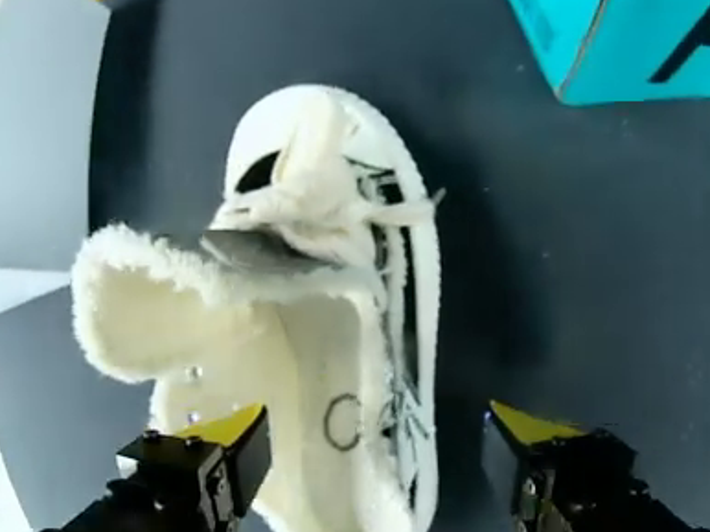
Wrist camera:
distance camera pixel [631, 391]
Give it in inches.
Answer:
6.5 inches
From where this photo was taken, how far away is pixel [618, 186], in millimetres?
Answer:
172 millimetres
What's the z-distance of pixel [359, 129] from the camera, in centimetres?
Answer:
15.8 centimetres
